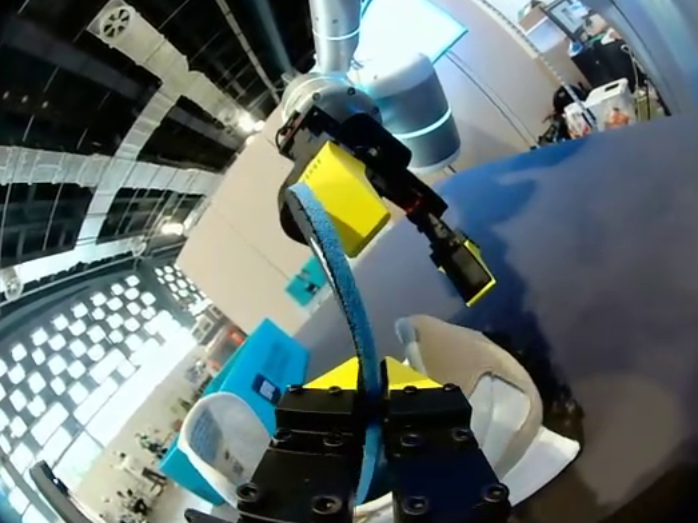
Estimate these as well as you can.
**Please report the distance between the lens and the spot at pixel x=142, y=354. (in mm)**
It's 5246mm away.

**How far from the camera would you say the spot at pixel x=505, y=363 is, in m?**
About 0.105m from the camera.

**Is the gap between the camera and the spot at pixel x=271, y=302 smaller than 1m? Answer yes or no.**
no

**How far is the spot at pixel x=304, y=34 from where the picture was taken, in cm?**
It's 432.0cm away.

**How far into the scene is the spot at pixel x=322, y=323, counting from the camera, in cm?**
The camera is 78.9cm from the spot at pixel x=322, y=323.

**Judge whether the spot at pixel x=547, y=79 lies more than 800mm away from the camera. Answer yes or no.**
yes

